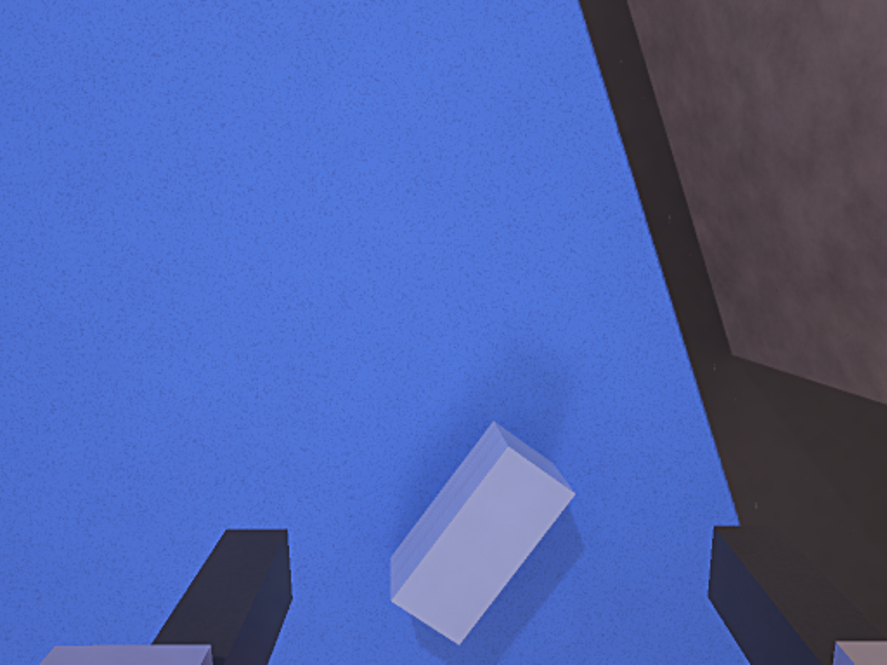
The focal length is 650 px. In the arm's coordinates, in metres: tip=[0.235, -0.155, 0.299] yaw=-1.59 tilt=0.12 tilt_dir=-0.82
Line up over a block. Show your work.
Block: pixel (477, 532)
Spot straight below the gripper: (432, 363)
Offset right in the image ≈ 0.020 m
Offset up in the image ≈ -0.080 m
Image right, in the arm's axes = (cos(yaw), sin(yaw)) = (cos(-1.59), sin(-1.59)) = (-0.019, -1.000)
Image up, in the arm's axes = (-sin(yaw), cos(yaw)) = (1.000, -0.019)
Move = offset right × image right + offset up × image up = 0.020 × (-0.019, -1.000) + (-0.080) × (1.000, -0.019) = (-0.080, -0.018) m
Goal = tip + move = (0.235, -0.155) + (-0.080, -0.018) = (0.155, -0.173) m
Length of the move = √((-0.080)² + (-0.018)²) = 0.082 m
Lined up before the move (within 0.02 m)? 0.082 ≥ 0.02, so no
